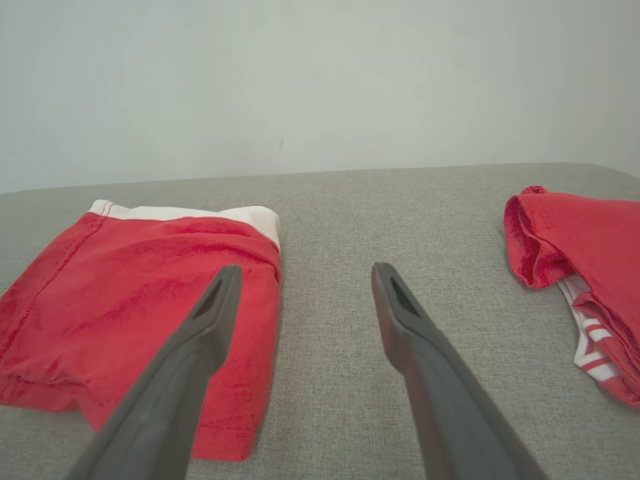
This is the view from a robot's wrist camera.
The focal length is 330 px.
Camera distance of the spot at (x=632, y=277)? Around 19.9 centimetres.
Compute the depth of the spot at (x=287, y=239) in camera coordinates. Around 30.6 centimetres.
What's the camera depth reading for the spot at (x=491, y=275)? Around 24.6 centimetres.
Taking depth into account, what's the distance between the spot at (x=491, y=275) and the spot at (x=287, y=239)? Around 17.3 centimetres.
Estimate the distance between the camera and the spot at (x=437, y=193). Around 36.3 centimetres.
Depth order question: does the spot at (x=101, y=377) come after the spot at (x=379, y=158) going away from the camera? No.
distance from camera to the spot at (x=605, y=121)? Around 54.3 centimetres.
